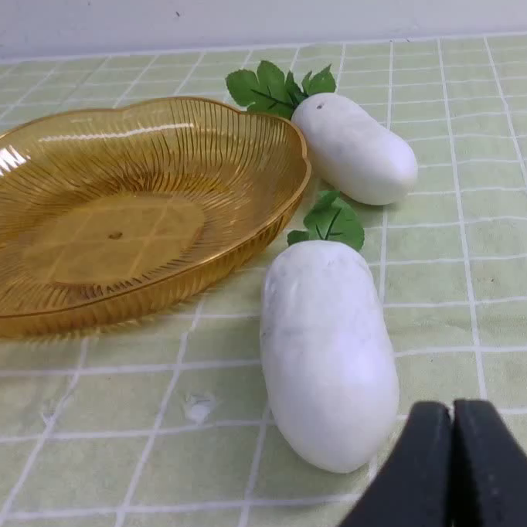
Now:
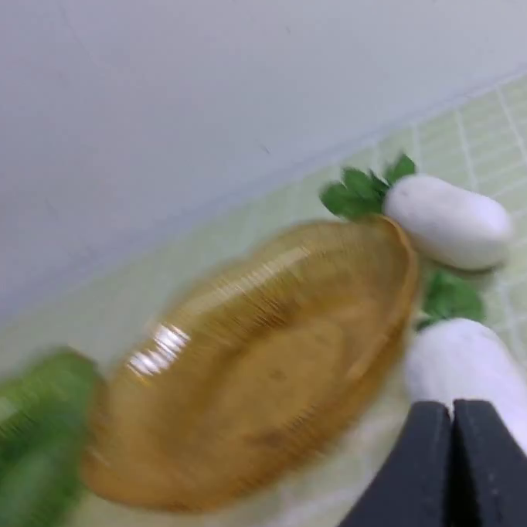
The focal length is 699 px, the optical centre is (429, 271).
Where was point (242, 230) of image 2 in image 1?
[126, 81]
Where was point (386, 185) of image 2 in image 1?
[302, 92]
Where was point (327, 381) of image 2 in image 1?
[171, 261]
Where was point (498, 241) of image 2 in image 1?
[399, 184]
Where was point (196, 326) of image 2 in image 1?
[40, 158]
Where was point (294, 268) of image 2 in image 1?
[171, 139]
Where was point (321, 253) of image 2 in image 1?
[208, 131]
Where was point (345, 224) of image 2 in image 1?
[245, 115]
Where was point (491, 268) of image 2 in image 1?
[382, 207]
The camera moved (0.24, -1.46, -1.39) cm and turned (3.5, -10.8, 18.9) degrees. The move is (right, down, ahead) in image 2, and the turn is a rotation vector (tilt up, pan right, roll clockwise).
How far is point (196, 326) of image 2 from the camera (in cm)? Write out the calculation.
Same point in image 1: (40, 158)
Lens distortion: small
Corrected for the turn = (40, 158) rotated by (-3.5, 10.8, -18.9) degrees = (190, 308)
Parallax in y = 308 - 326 = -18 px
Pixels from centre = 308 - 271 = 37 px
Depth = (focal length * move down - pixels from centre * move ahead) / parallax = (699 * (-1.46) - 37 * (-1.39)) / (-18) = (-1020.54 - (-51.43)) / (-18) = -969.11 / (-18) = 53.8 cm
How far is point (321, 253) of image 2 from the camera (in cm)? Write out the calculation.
Same point in image 1: (208, 131)
Lens distortion: small
Corrected for the turn = (208, 131) rotated by (-3.5, 10.8, -18.9) degrees = (321, 233)
Parallax in y = 233 - 253 = -20 px
Pixels from centre = 233 - 271 = -38 px
Depth = (focal length * move down - pixels from centre * move ahead) / parallax = (699 * (-1.46) - (-38) * (-1.39)) / (-20) = (-1020.54 - 52.82) / (-20) = -1073.36 / (-20) = 53.7 cm
